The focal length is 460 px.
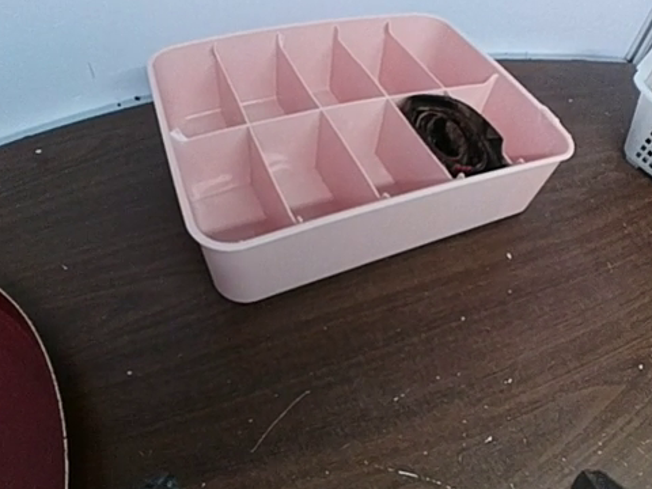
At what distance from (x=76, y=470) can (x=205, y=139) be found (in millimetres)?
244

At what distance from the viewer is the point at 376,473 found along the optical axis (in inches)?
10.13

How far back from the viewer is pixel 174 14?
1.373 feet

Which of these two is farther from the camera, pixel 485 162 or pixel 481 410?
pixel 485 162

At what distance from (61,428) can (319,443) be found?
165 millimetres

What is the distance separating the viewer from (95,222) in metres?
0.357

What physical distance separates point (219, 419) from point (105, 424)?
0.258 feet

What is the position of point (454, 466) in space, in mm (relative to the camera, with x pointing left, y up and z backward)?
(-81, -143, -262)

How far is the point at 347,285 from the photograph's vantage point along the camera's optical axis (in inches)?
13.26

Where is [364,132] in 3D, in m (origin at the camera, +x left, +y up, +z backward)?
(-0.032, 0.096, -0.384)

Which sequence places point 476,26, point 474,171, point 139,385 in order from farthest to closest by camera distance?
1. point 476,26
2. point 474,171
3. point 139,385

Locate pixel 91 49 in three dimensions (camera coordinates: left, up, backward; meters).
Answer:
(0.248, 0.204, -0.410)

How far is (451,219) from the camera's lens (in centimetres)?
33.5

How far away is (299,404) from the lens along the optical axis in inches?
11.11

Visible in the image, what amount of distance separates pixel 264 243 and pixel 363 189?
0.093 m

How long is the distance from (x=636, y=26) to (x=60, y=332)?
0.938 metres

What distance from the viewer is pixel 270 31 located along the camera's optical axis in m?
0.395

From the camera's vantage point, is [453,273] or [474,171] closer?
[474,171]

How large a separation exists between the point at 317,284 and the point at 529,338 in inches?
6.58

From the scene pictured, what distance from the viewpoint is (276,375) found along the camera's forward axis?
29.2 cm

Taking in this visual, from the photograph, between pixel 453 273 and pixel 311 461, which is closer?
pixel 311 461

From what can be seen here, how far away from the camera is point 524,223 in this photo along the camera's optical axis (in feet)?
1.271

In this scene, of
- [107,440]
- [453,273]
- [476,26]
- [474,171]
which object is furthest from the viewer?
[476,26]
